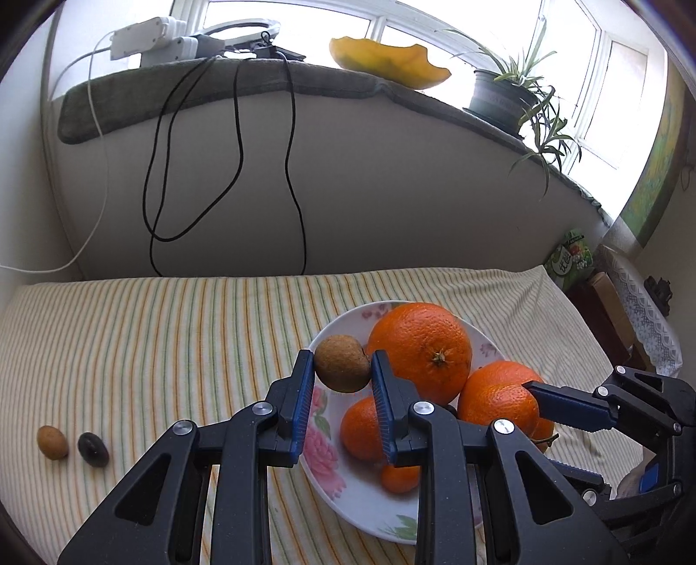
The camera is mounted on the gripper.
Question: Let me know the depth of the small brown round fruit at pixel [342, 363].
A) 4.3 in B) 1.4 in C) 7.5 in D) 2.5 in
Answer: A

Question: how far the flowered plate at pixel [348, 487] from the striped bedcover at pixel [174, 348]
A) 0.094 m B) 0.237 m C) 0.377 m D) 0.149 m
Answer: D

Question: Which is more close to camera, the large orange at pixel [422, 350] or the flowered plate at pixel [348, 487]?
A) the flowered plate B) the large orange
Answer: A

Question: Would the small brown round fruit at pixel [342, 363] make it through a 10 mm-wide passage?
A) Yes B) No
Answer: B

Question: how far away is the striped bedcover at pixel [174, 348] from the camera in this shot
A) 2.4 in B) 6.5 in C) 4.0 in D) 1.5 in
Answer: B

